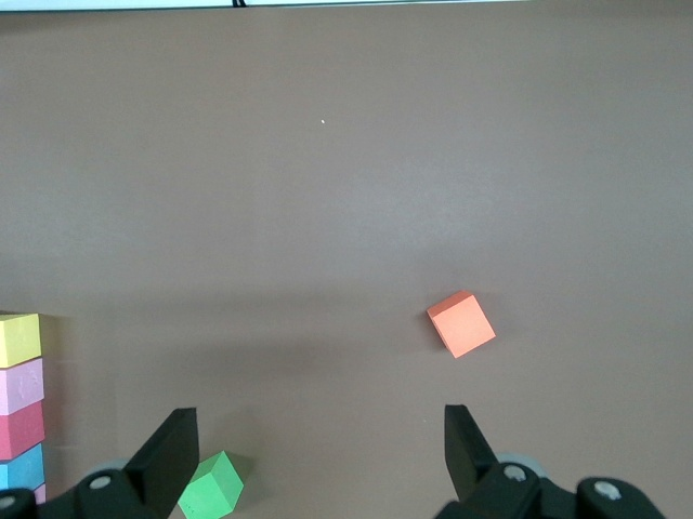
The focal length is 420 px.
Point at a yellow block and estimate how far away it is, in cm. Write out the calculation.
Position in the image: (20, 337)
Endpoints: (20, 315), (20, 362)
Span in pixels = 362 − 315 = 47 px
Real span ≈ 6.5 cm
Distance from the camera = focal length × real span ÷ span in pixels = 420 × 6.5 ÷ 47 = 58.1 cm
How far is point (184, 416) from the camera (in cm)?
14.1
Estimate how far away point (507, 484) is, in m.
0.100
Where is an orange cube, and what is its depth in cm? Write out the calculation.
Position in the image: (458, 318)
Endpoints: (439, 335), (482, 311)
Span in pixels = √((482 − 439)² + (335 − 311)²) = 49 px
Real span ≈ 6.3 cm
Distance from the camera = focal length × real span ÷ span in pixels = 420 × 6.3 ÷ 49 = 54.0 cm
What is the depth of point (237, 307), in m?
0.600
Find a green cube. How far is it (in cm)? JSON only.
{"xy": [210, 496], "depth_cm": 55.1}
